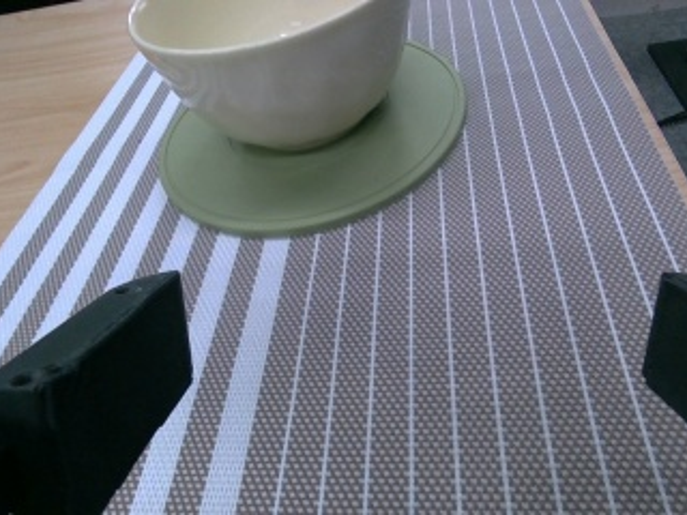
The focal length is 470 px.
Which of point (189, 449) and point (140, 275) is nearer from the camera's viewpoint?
point (189, 449)

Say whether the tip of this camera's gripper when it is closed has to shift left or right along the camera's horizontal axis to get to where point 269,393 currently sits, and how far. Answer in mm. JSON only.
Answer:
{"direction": "left", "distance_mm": 41}

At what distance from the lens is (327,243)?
0.192 m

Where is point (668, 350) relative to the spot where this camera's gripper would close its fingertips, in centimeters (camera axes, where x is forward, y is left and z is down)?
(-3.1, -4.2, 1.1)

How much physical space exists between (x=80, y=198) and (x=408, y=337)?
0.193 m

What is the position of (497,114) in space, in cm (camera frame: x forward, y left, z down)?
(21.7, -7.3, -6.8)

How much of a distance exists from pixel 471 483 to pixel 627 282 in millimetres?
84

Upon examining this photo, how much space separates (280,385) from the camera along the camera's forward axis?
157 mm

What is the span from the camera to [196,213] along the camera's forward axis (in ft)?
0.699

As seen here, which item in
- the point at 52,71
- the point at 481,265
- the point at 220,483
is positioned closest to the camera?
the point at 220,483

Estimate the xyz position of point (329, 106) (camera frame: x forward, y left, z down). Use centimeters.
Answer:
(18.8, 0.5, -6.1)

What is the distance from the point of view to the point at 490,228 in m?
0.177

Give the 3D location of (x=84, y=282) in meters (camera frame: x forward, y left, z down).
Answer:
(0.210, 0.112, 0.011)

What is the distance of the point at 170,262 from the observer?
0.205 metres

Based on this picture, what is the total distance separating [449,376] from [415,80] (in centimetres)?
16.2

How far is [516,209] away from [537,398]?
7.7cm

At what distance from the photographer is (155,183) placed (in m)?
0.244

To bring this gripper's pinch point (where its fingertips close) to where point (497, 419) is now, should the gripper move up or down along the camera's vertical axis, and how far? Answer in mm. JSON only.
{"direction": "down", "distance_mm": 41}

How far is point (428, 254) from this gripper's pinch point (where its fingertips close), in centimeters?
6.7

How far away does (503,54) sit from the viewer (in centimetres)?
24.7

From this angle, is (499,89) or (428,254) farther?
(499,89)

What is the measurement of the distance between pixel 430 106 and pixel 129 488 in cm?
19.6

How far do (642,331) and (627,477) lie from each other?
4.5 cm

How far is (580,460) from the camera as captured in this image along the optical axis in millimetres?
121

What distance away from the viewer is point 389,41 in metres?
0.184

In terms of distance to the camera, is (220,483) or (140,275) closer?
(220,483)

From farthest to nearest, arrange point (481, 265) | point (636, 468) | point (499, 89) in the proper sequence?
point (499, 89) → point (481, 265) → point (636, 468)
